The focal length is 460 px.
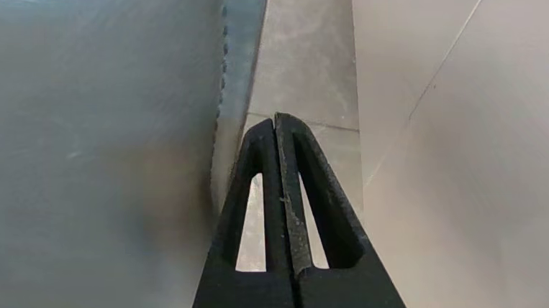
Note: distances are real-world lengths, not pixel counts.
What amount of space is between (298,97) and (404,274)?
1.948 feet

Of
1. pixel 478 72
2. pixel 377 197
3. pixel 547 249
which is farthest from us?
pixel 377 197

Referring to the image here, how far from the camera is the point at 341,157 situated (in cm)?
102.4

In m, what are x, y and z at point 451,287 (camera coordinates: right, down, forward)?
(0.179, 0.136, 0.490)

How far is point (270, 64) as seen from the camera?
115.6 cm

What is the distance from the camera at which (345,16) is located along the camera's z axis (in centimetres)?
132.2

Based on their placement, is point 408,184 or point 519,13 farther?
point 408,184

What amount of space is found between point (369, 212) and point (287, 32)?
0.63 meters

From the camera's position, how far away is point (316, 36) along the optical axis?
125.3 centimetres

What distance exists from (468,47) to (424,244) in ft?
0.76

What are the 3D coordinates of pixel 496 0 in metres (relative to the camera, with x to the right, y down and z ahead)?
(0.219, -0.153, 0.478)

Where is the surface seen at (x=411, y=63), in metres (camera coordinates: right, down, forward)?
(0.199, -0.133, 0.695)

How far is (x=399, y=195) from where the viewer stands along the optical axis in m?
0.68

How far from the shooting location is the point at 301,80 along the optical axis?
1152 millimetres

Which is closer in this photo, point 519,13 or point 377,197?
point 519,13

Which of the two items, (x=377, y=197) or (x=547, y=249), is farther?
(x=377, y=197)

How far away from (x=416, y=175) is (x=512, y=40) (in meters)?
0.23

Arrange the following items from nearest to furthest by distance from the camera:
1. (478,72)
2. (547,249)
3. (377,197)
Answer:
(547,249) < (478,72) < (377,197)

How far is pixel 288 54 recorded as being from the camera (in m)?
1.20

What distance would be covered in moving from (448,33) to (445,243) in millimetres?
253

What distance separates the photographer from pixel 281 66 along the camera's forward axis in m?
1.17

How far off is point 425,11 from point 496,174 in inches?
13.04

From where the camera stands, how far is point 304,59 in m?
1.20
